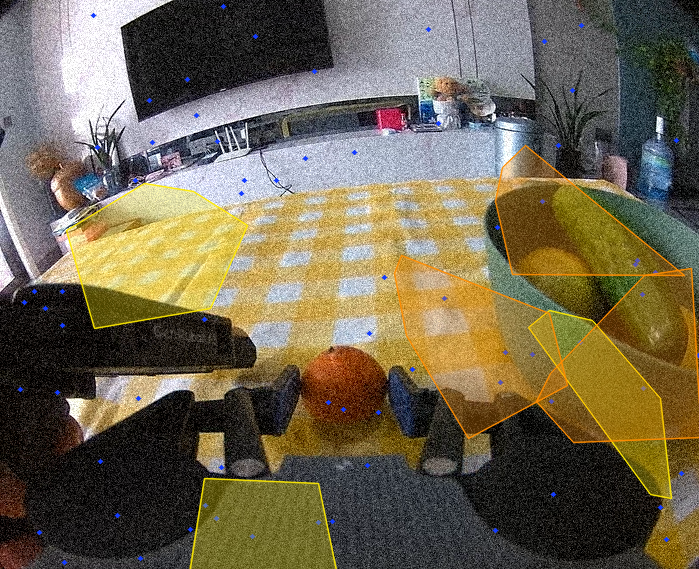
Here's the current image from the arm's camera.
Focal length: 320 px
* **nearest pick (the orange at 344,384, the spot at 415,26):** The orange at 344,384.
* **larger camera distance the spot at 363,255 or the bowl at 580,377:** The spot at 363,255.
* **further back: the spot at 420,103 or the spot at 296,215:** The spot at 420,103.
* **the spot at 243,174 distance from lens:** 159.1 cm.
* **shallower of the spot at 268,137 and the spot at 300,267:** The spot at 300,267.
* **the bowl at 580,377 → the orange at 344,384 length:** 9.8 cm.
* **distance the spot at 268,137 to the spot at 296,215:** 155.3 cm.
